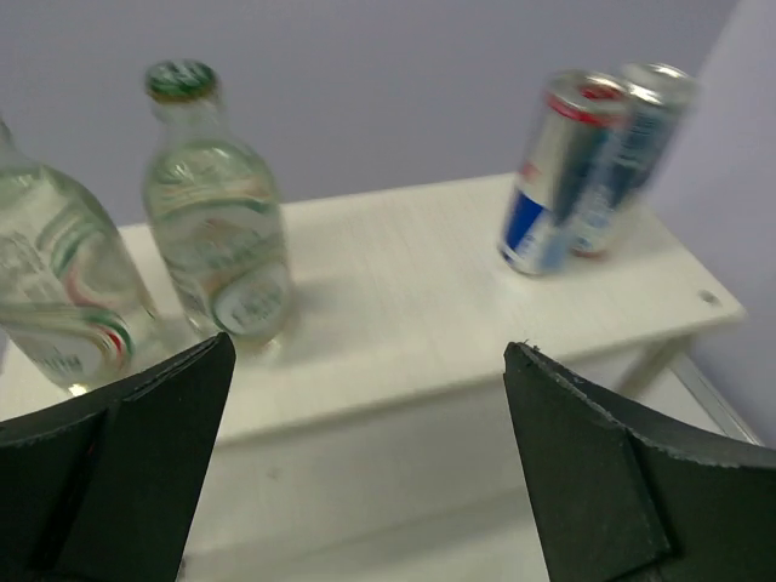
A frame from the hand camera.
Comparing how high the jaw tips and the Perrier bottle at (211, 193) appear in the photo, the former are lower.
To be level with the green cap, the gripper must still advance 0.104 m.
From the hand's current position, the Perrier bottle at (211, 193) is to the left.
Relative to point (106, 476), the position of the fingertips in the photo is higher.
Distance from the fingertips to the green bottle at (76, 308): 0.143 m.
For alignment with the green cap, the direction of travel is left.
